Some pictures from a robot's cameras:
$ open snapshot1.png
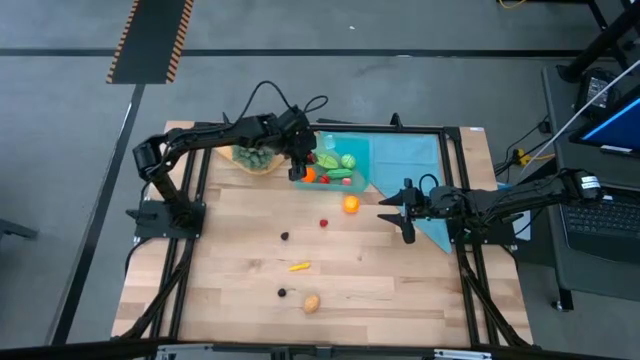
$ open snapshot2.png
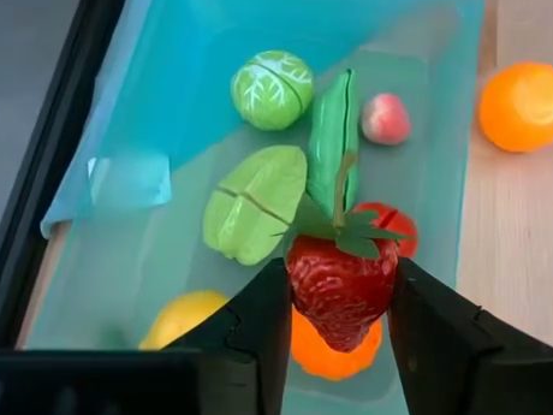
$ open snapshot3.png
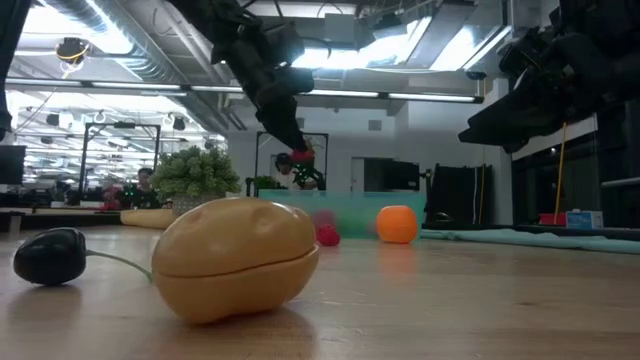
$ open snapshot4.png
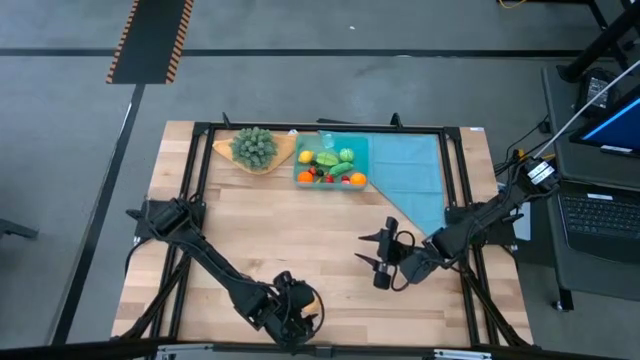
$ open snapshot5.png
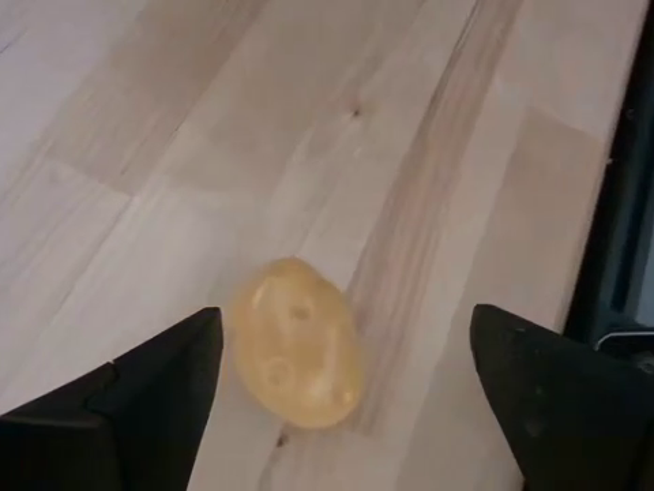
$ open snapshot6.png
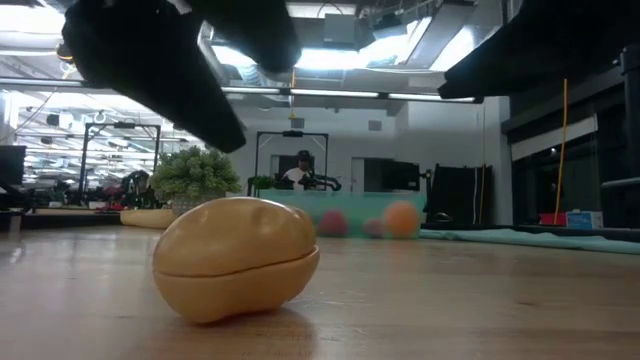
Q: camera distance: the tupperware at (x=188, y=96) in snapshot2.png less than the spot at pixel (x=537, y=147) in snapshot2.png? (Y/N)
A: N
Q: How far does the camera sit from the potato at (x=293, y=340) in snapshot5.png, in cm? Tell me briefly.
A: Looks like 14.0 centimetres.
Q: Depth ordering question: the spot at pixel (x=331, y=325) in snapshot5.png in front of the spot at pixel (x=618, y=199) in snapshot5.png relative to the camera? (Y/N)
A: Y
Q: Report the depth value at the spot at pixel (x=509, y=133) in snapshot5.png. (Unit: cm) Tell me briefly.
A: Looks like 22.9 centimetres.
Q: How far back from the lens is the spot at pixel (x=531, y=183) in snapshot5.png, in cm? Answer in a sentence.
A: That's 22.4 centimetres.
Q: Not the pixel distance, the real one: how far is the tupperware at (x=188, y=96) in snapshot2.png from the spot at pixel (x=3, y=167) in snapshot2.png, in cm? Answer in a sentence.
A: I get 124.0 centimetres.
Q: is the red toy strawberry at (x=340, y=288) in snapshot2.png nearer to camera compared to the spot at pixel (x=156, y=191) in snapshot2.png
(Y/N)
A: Y
